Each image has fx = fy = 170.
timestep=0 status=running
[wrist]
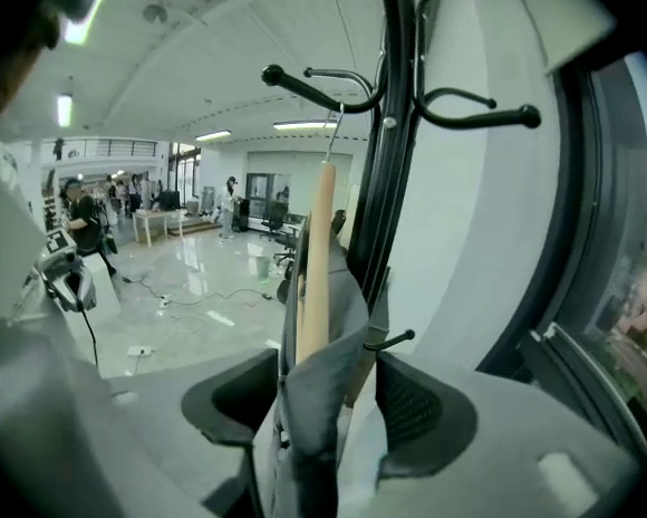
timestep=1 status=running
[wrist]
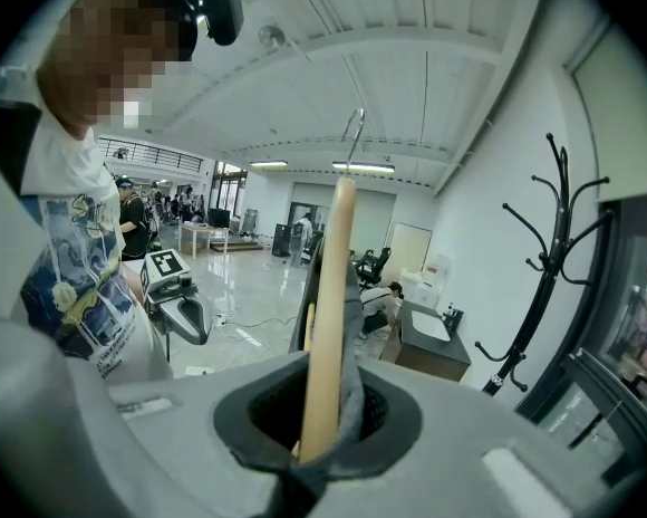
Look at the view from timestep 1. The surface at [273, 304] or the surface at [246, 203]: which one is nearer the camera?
the surface at [273, 304]
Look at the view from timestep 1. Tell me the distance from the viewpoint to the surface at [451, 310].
I'd say 3.9 feet.
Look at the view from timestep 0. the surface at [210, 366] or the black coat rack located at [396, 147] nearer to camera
The surface at [210, 366], it seems.
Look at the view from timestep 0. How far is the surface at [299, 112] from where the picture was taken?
I'd say 8.0 feet.
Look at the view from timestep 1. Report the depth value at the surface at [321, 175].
Depth: 15.2 feet.
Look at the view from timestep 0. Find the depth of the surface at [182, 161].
Close to 13.8 feet.
